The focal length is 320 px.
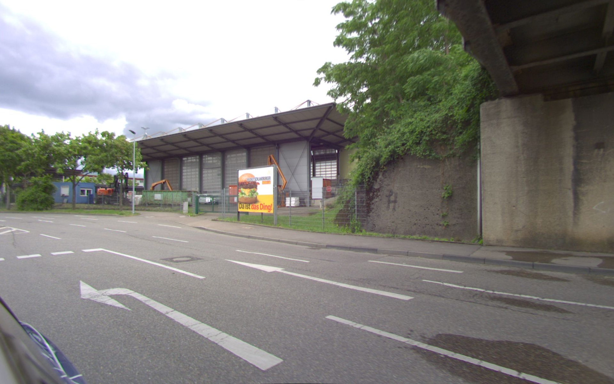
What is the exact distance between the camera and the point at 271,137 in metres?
39.6

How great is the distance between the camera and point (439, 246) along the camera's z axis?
9.38m

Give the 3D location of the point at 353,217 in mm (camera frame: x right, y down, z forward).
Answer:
(2276, 1136, 14153)

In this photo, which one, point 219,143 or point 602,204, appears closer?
point 602,204

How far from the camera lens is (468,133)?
1037 cm

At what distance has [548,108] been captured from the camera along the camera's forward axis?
8958 mm

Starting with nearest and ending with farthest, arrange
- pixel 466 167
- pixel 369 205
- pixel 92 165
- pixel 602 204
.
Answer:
pixel 602 204 < pixel 466 167 < pixel 369 205 < pixel 92 165

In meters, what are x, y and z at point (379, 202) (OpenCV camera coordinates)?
(3.17, 0.47, 13.14)

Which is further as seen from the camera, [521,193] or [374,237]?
[374,237]

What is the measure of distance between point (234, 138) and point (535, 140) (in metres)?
36.2

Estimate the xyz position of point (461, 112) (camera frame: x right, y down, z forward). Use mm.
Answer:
(5362, -2560, 10720)

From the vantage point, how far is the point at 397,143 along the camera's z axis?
40.4 feet

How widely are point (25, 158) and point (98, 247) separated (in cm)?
4040

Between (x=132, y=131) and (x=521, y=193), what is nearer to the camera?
(x=521, y=193)

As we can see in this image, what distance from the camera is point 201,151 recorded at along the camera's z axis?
47.6 meters

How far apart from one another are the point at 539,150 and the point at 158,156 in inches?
2110

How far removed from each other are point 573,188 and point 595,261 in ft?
7.93

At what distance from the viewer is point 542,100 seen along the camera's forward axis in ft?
29.7

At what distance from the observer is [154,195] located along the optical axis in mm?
38520

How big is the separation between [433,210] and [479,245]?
7.41 ft

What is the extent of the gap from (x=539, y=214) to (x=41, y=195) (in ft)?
155

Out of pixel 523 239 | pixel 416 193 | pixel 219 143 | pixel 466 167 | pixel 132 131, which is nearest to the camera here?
pixel 523 239

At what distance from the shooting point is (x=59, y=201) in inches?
1824
